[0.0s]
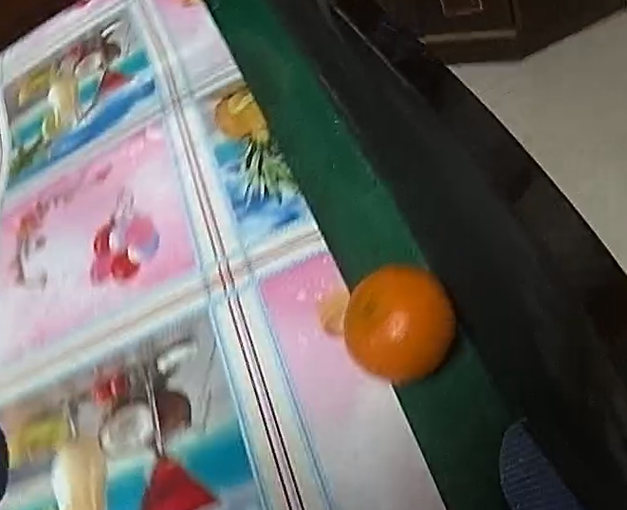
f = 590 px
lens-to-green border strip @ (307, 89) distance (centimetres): 29.9
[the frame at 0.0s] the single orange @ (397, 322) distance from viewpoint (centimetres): 16.8
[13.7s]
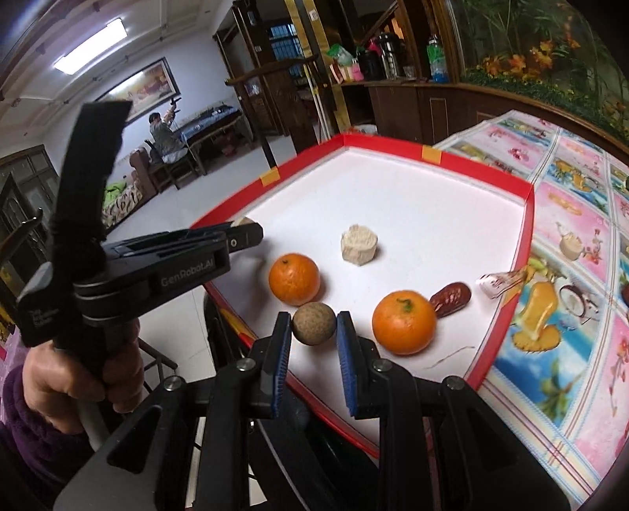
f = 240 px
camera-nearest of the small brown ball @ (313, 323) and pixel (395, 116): small brown ball @ (313, 323)
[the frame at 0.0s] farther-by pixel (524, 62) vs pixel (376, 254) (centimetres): 109.7
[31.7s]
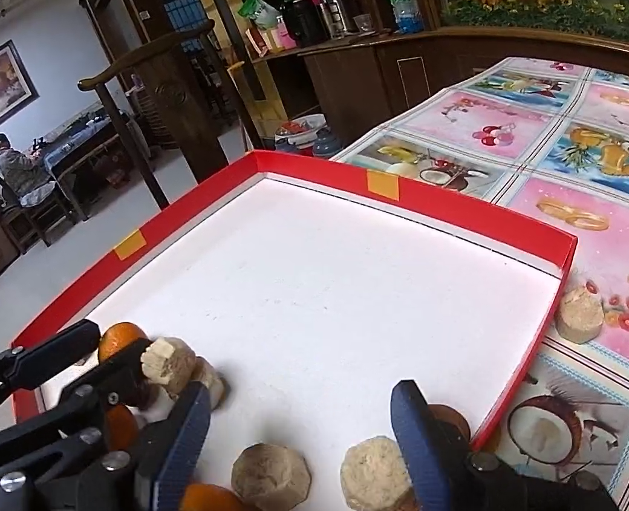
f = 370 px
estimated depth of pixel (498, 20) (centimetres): 99.2
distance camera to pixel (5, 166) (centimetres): 262.4
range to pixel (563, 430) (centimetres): 11.1
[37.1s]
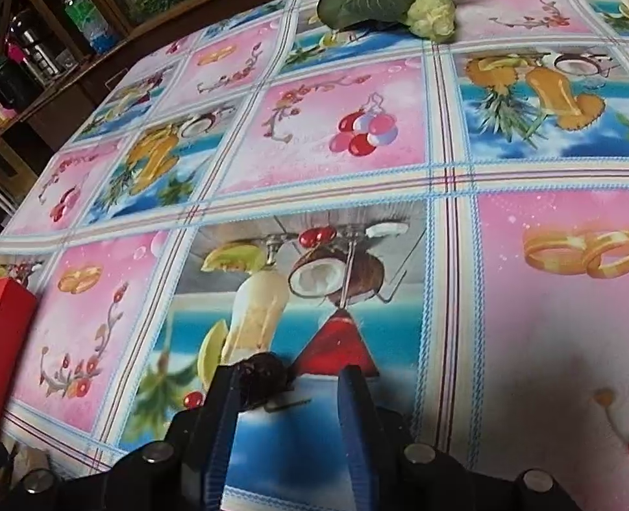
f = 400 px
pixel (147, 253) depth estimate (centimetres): 22.3
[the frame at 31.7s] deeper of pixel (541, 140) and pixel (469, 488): pixel (541, 140)
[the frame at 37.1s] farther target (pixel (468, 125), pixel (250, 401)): pixel (468, 125)
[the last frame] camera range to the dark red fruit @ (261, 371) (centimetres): 14.0
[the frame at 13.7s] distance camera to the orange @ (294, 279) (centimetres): 14.4
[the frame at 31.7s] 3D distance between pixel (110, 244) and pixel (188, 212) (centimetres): 246.2
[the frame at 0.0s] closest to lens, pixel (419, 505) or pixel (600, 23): pixel (419, 505)
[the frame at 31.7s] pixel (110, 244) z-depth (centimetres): 235.3
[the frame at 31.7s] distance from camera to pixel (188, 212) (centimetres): 28.7
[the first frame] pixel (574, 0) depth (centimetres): 124.4
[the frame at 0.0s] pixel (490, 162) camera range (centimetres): 22.8
